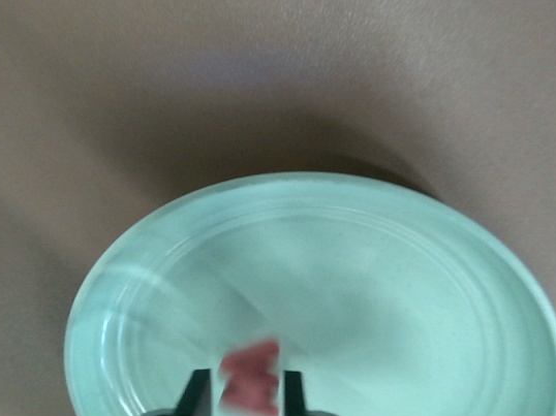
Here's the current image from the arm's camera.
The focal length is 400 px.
How far to the left or right of where the gripper is pointing is the green plate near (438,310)? Tell me briefly. Just about 77 mm to the right.
Estimate the vertical offset, in the gripper's own frame, from the end-effector axis to the green plate. Tell me briefly. Jog 35 mm up.
